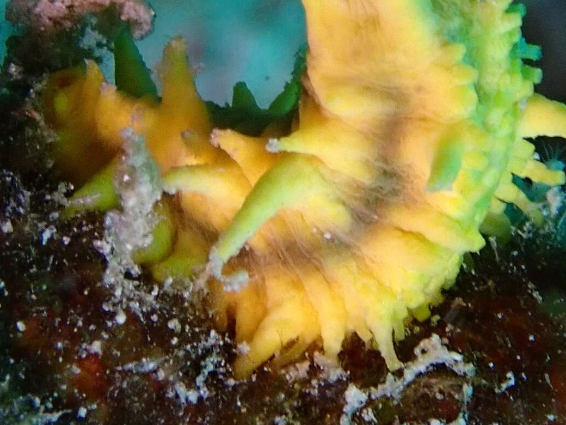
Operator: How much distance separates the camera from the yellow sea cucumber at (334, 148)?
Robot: ~2.1 in
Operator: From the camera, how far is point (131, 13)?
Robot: ~2.6 in
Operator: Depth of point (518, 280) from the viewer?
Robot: ~2.4 in
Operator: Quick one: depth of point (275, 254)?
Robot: ~2.3 in
